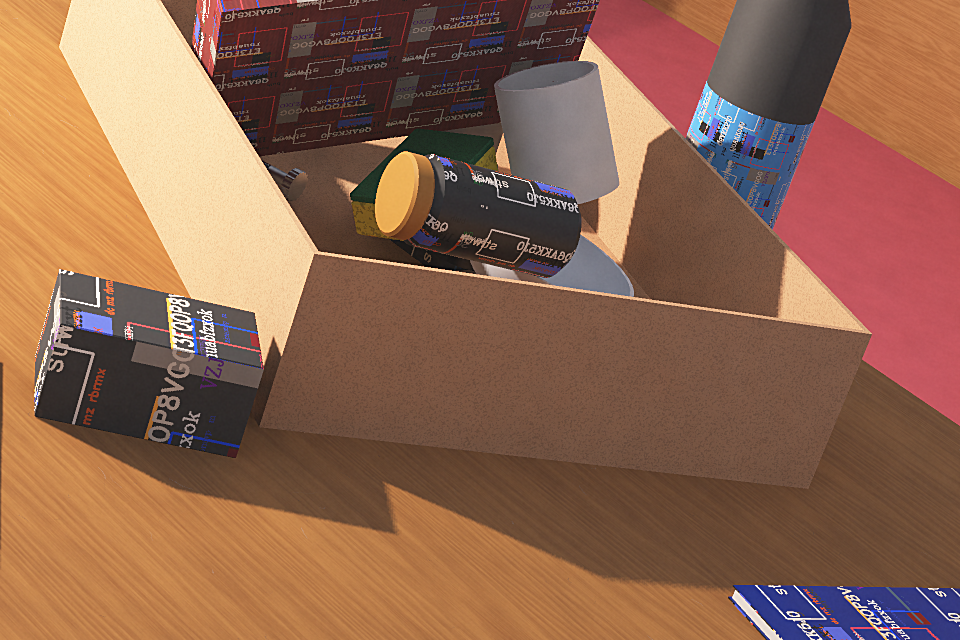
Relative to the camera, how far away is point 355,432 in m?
1.65

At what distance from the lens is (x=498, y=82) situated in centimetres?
187.5

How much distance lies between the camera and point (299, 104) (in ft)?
6.14

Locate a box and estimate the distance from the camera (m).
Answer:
(147, 364), 1.541 m

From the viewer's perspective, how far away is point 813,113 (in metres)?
2.01

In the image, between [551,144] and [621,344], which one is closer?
[621,344]

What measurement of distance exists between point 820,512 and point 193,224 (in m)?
0.46

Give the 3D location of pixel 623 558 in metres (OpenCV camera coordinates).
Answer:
(0.087, 0.145, 1.618)

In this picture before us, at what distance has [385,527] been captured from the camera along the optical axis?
5.111ft

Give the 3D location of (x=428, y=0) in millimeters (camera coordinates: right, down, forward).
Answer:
(-35, -216, 1797)

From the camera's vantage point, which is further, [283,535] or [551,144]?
[551,144]

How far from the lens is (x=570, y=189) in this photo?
1.85 metres

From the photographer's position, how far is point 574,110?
1.84m

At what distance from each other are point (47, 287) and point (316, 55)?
0.26m

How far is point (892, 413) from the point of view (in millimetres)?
1967

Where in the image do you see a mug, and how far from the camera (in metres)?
(559, 128), 1.839 metres

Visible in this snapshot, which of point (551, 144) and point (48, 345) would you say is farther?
point (551, 144)

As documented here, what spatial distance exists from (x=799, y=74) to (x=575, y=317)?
0.41 m

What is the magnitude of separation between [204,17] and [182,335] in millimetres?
330
